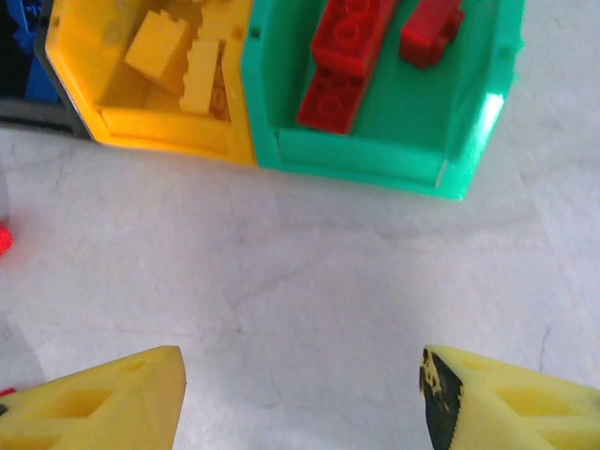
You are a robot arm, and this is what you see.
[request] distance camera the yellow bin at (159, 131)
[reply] 23.4 cm
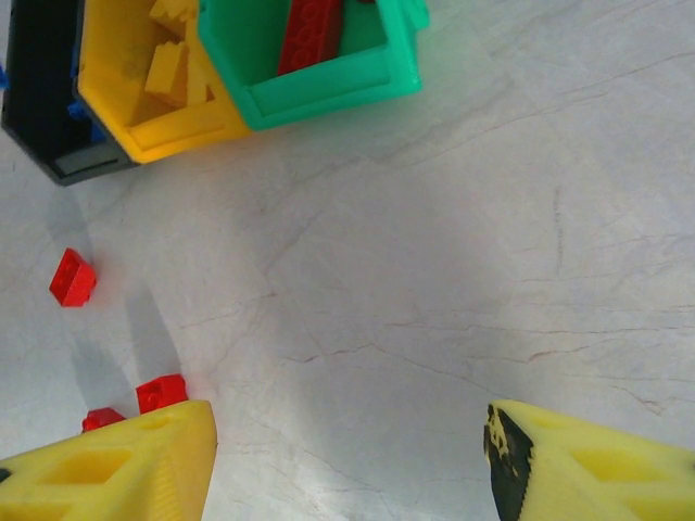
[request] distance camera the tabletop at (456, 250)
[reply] 24.5 cm
